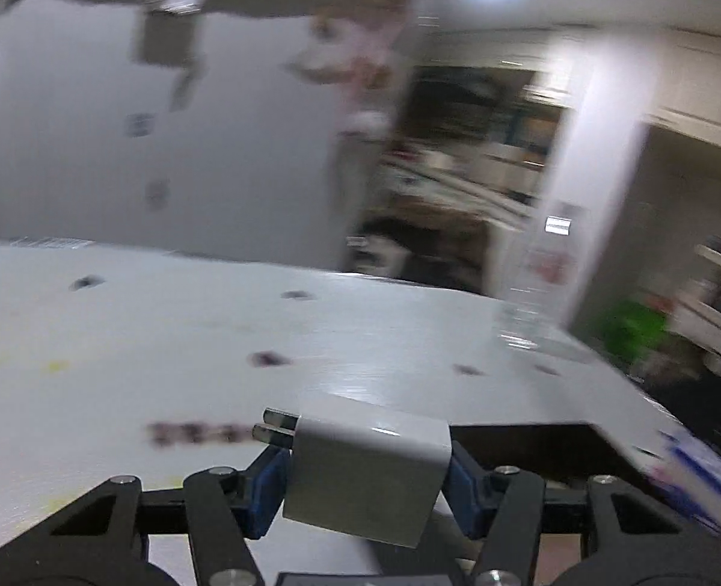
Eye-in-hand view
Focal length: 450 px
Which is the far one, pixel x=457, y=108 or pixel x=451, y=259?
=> Pixel x=457, y=108
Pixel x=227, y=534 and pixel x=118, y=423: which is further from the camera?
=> Pixel x=118, y=423
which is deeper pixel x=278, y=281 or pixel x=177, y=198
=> Pixel x=177, y=198
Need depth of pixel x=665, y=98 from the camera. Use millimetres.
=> 1410 mm
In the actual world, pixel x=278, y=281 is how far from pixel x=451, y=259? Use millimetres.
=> 883 mm
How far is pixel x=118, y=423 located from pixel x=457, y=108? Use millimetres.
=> 3533 mm
